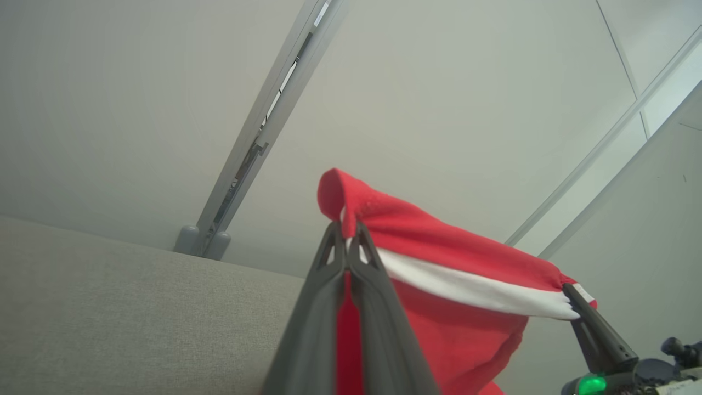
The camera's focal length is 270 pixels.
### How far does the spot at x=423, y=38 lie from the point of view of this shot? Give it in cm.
about 58cm

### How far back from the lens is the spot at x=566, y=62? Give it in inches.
about 29in

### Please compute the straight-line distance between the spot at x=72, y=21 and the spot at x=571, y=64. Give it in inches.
about 44in

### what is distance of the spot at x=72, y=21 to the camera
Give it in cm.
about 38cm

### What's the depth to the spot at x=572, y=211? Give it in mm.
about 1111mm

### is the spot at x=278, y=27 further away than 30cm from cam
yes

